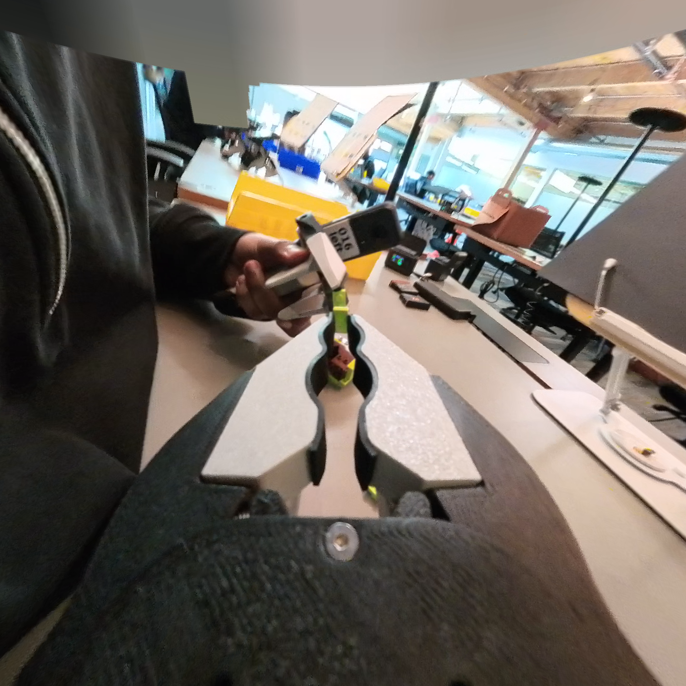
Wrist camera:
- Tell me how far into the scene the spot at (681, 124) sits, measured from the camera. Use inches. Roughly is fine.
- 85 inches.
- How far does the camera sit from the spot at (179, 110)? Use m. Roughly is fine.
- 1.76 meters.
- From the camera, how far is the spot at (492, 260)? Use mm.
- 2083 millimeters.
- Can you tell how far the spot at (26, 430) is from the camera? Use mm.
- 136 millimeters.
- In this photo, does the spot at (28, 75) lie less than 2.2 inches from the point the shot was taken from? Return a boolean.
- False
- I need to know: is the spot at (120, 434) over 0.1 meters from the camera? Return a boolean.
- True
